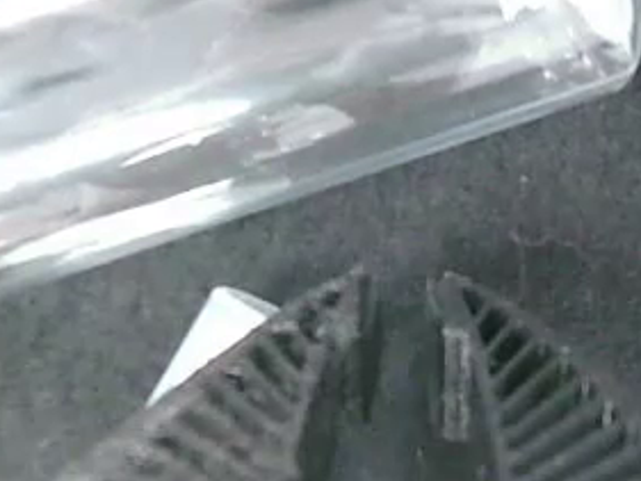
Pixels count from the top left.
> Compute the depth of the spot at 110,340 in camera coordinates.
14.2 cm
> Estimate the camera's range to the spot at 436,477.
13.5 cm
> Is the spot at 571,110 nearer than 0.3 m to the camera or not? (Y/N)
Y
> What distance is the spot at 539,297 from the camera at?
13.7 cm
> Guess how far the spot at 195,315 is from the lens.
14.2 cm
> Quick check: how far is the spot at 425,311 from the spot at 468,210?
1.5 cm
